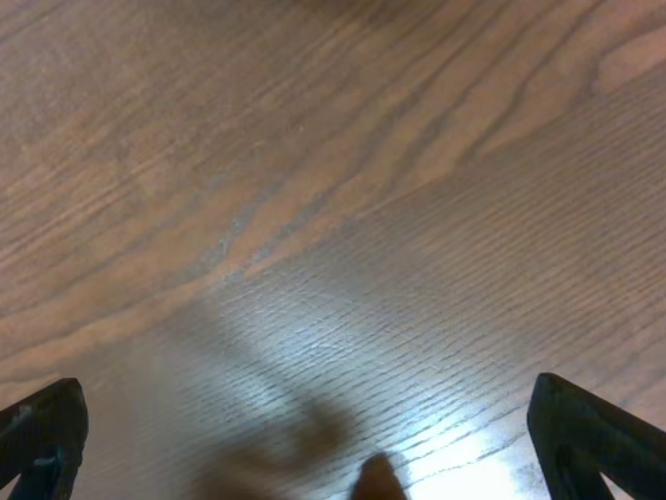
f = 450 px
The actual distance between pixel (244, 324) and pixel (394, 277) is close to 0.095m.
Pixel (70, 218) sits 0.266m from the camera.
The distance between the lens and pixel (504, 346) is 0.270m.
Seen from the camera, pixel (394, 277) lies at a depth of 0.266m.
